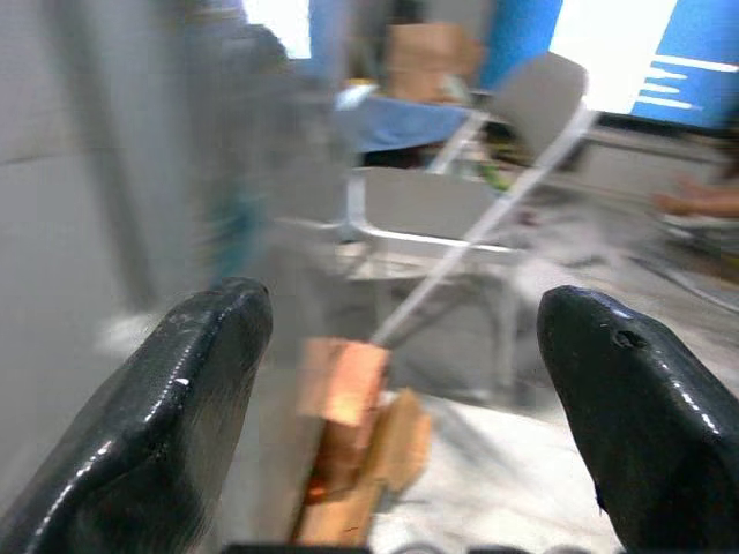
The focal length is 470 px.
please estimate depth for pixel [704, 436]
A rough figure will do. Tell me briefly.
The photo places pixel [704, 436] at a depth of 6 cm.

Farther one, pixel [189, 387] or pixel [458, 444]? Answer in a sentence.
Depth comparison of pixel [189, 387] and pixel [458, 444]: the farther is pixel [458, 444].

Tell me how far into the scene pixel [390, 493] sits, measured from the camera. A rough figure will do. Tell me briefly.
In camera coordinates, pixel [390, 493] has a depth of 89 cm.

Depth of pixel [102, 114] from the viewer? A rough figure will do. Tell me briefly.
The depth of pixel [102, 114] is 21 cm.

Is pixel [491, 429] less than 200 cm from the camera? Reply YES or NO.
YES

